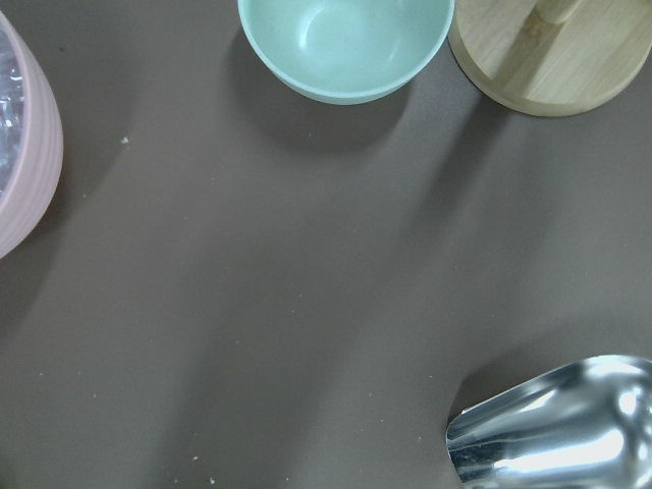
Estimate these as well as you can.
Q: Estimate the distance between the camera and the spot at pixel [267, 37].
A: 31.1 cm.
Q: How far is the spot at pixel [238, 69] away from the spot at pixel [248, 397]?
A: 23.6 cm.
Q: the depth at the spot at pixel [238, 69]?
A: 34.7 cm.
